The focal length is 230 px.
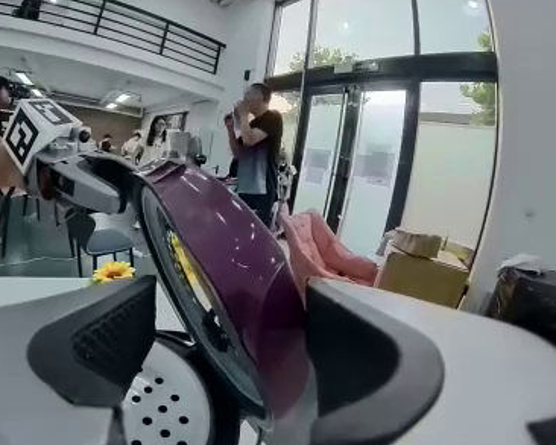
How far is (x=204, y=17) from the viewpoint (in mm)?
3523

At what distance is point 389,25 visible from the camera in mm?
2368

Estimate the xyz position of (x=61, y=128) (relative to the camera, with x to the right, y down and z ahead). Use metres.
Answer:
(-0.261, -0.103, 0.186)

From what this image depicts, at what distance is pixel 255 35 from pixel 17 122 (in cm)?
484.2

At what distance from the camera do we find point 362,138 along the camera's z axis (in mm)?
2946

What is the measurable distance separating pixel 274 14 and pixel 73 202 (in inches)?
206.08

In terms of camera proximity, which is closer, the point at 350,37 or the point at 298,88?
the point at 350,37

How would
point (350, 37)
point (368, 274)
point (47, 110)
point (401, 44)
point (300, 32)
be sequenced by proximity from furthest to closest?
point (300, 32) → point (350, 37) → point (401, 44) → point (368, 274) → point (47, 110)

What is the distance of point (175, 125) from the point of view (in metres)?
5.487

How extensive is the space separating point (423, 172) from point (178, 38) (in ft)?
15.850

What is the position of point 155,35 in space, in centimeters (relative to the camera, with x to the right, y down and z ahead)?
(-219.3, -345.8, 297.0)

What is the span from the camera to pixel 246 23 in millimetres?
3620

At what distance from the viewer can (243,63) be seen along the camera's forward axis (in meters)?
3.796

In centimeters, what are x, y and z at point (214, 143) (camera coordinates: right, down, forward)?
(-131.4, -166.0, 453.7)

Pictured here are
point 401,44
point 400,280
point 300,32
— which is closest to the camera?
point 400,280

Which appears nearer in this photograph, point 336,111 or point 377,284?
point 377,284

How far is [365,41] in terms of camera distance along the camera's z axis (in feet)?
8.669

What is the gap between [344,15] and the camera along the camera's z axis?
8.951ft

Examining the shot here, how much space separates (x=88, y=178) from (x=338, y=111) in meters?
3.463

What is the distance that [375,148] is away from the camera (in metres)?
2.847

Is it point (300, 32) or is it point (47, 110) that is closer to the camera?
point (47, 110)

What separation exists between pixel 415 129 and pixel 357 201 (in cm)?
114.4

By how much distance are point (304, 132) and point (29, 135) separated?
3.670 metres
